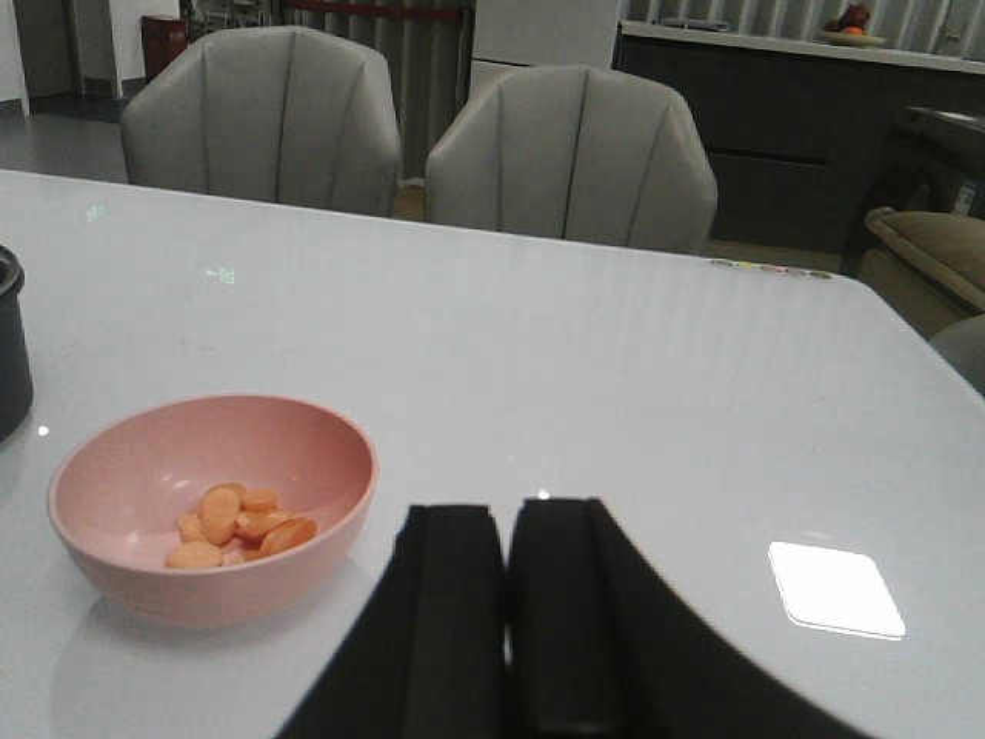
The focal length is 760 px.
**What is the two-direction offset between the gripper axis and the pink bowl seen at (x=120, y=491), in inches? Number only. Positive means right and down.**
[-6.8, 4.4]

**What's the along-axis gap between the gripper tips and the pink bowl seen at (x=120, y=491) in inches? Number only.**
8.1

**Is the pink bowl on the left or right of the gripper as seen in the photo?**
left

